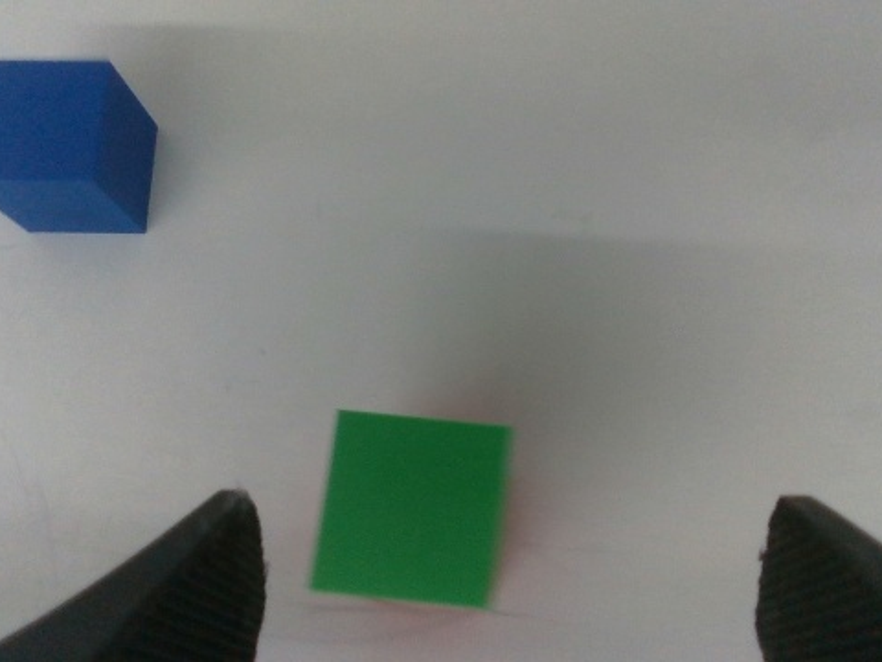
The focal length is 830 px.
Looking at the gripper, is the green cube at <410, 536> off to its left or its right?
left
Before approaching the blue cube at <57, 159>, how far must I move horizontally and vertically to be lined up?
Correction is 15.9 centimetres to the left and 2.3 centimetres up.
How far is the green cube at <410, 536> beyond where the jaws currently end, along the gripper axis?
The green cube at <410, 536>: 9.2 centimetres.
